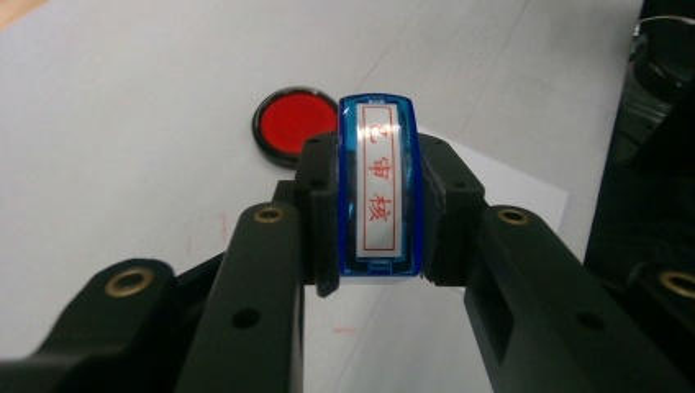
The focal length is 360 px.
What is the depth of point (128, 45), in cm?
30.9
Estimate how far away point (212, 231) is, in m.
0.23
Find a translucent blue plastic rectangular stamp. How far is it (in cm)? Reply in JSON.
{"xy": [379, 172], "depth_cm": 10.0}
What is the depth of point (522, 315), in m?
0.06
